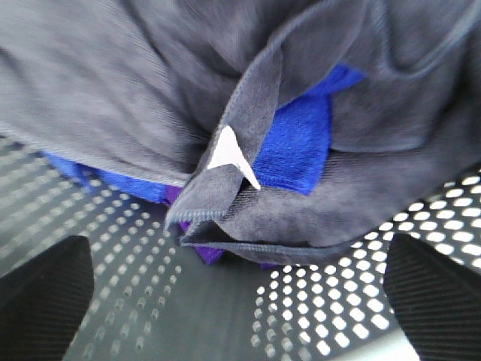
Prompt: What's the left-right and up-down distance between where the gripper is pointing and the small white tag at <229, 150> (centimetres)?
Response: Left: 0.4 cm, up: 1.4 cm

Prompt: Estimate the distance between the fingertips and the towel at <136, 90>. In centimetres, please.
Response: ~13.9 cm

Prompt: Whether the grey perforated basket at <316, 301> is to the gripper's right.
Response: Yes

Prompt: Please say whether the bright blue cloth at <297, 144> lies to the right of the robot's hand.
Response: Yes

Prompt: what's the forward distance to the small white tag at <229, 150> from the fingertips along the gripper's pointing direction
In centimetres, please.
Response: ~7.2 cm

Prompt: Still short of the grey perforated basket at <316, 301> after the jaws advance 4 cm straight ahead?
Response: Yes

Prompt: Camera frame question: should the TCP go up or down to point at the grey perforated basket at <316, 301>?
Response: Down

Prompt: Robot, how far up or down in your own frame do you need to shift to line up with the bright blue cloth at <297, 144> (centimetres)?
Response: Up: 0.8 cm

